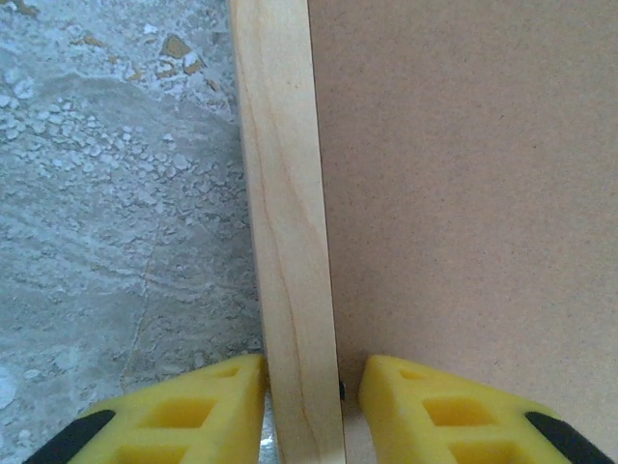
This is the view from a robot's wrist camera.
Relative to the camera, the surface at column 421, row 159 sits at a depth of 0.10m.
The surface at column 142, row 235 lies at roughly 0.09m from the camera.
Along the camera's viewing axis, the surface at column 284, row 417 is 0.09m out.
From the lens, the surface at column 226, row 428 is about 0.06m away.
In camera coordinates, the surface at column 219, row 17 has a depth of 0.08m.
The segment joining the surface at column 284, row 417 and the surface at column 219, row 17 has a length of 0.09m.
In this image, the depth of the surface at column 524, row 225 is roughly 0.10m.
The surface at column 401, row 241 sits 0.10m from the camera.
